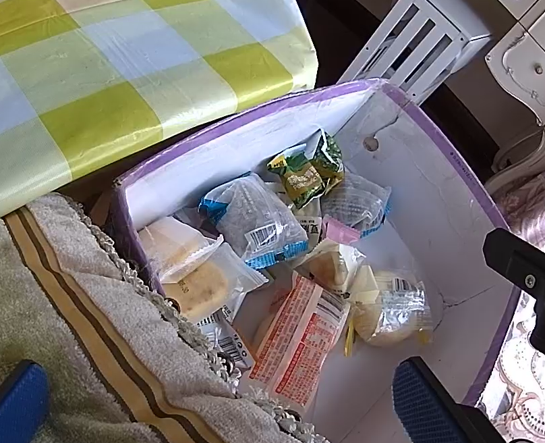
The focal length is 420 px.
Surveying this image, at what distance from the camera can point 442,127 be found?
1649 millimetres

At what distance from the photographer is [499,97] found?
152.7 cm

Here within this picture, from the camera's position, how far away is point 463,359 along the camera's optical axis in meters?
0.319

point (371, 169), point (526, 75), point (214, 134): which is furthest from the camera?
point (526, 75)

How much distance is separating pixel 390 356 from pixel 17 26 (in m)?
0.404

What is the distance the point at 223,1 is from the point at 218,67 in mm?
84

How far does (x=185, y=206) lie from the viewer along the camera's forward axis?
0.336m

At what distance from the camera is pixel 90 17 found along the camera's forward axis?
0.750 ft

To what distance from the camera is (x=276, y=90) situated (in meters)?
0.277

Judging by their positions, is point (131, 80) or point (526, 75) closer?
point (131, 80)

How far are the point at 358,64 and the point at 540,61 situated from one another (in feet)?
1.903

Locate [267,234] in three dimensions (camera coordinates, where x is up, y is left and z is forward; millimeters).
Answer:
(-10, 4, 315)

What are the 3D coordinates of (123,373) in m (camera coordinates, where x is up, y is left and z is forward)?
(-0.045, 0.044, 0.113)

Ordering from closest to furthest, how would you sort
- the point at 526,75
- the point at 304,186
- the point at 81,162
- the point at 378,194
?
the point at 81,162, the point at 304,186, the point at 378,194, the point at 526,75

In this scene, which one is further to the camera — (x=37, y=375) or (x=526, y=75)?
(x=526, y=75)

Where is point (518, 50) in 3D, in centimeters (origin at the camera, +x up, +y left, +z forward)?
(51.4, -74.7, 101.2)

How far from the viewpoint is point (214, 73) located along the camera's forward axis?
0.248 meters

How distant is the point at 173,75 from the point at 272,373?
202 millimetres

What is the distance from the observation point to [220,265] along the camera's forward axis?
0.286 meters

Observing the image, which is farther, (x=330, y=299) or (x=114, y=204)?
(x=330, y=299)

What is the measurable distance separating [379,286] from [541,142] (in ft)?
3.639

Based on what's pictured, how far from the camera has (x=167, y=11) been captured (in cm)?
26.2

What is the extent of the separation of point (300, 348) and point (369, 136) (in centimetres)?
25.4
